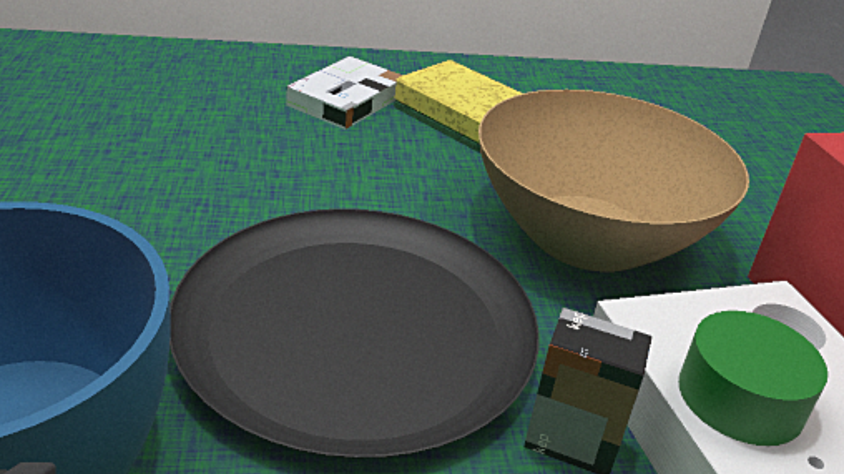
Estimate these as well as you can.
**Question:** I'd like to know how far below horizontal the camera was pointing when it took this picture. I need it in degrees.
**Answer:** 35

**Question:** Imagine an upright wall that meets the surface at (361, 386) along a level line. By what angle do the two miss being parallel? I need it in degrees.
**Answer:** 90

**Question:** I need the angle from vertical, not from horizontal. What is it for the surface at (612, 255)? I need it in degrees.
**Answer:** 35

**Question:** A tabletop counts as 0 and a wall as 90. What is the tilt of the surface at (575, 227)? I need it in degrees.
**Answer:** 68

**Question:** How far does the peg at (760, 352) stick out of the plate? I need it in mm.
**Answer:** 25

